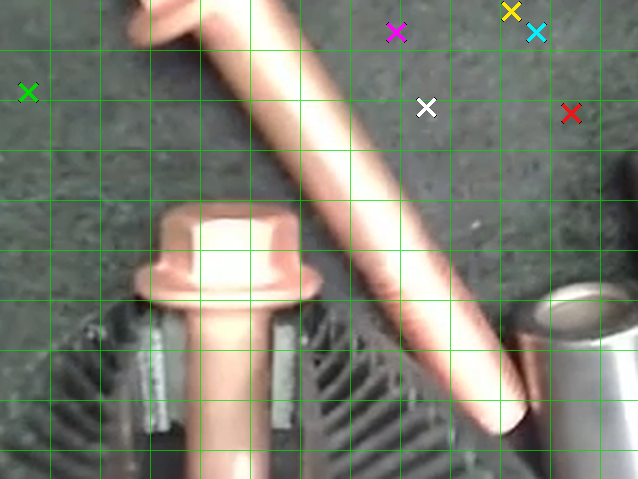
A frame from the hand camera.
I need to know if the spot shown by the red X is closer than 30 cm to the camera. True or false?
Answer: true
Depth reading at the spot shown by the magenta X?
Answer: 12.5 cm or so.
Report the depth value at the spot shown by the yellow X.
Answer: Roughly 12.6 cm.
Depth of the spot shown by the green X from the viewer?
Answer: Close to 12.1 cm.
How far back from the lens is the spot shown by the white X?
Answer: 12.9 cm.
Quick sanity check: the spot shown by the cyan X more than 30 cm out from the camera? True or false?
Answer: false
